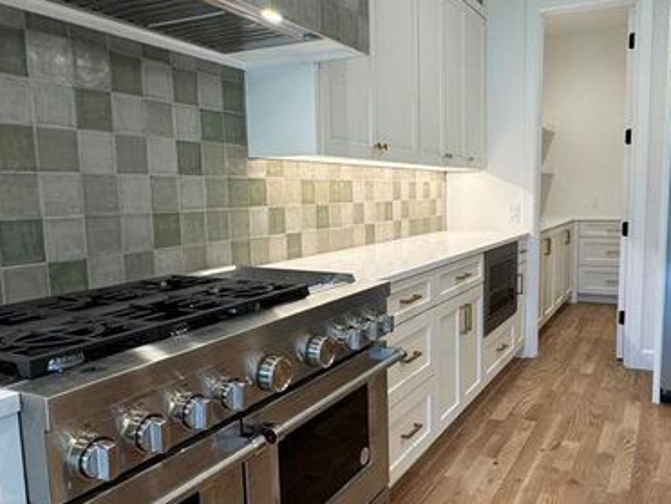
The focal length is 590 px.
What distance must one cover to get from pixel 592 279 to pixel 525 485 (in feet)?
13.1

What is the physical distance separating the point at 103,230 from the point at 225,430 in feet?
2.51

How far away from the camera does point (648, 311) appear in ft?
11.8

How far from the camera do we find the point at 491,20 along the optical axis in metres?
3.90

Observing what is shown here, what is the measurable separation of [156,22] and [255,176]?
0.71 m

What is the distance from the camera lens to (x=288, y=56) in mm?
2010

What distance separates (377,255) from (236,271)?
80cm

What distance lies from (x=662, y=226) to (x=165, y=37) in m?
2.57

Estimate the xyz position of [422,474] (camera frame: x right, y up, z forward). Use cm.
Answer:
(39, -95, 244)

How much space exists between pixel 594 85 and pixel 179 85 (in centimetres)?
518

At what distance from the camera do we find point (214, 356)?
120 cm

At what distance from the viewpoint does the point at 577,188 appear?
6.06 metres

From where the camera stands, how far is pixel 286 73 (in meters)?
2.11

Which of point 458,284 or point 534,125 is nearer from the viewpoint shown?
point 458,284

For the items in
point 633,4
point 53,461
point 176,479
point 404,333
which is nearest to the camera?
point 53,461

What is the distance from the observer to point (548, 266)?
4.54 metres

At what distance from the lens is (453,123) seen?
3.33 metres

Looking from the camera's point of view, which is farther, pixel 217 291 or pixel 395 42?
pixel 395 42

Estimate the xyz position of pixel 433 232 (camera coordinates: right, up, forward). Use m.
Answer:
(0.68, 0.13, 3.86)

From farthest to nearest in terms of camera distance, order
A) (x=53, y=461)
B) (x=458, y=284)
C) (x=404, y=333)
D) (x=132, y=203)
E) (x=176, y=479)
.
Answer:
(x=458, y=284)
(x=404, y=333)
(x=132, y=203)
(x=176, y=479)
(x=53, y=461)

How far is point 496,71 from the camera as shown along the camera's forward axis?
390 centimetres

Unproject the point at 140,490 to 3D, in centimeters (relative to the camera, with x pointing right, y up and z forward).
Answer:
(-33, -42, 106)

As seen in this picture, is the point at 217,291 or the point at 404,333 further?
the point at 404,333
